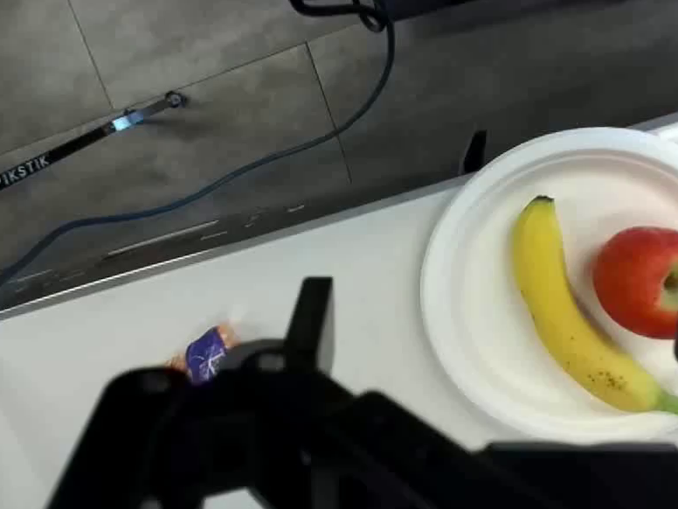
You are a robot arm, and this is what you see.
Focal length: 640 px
Q: Judging by depth only, is the apple near <647, 276> nearer to the viewer than the point at <222, 30>?
A: Yes
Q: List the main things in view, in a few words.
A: plate, banana, apple, small wrapped item, cable, black stick, gripper
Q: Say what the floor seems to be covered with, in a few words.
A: grey tiles
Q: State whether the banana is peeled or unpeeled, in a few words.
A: unpeeled
Q: Estimate depth: the banana near <564, 321>. Answer in mm. Leave out the unit.
A: 422
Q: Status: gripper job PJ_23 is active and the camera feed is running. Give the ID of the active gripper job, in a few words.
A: PJ_23
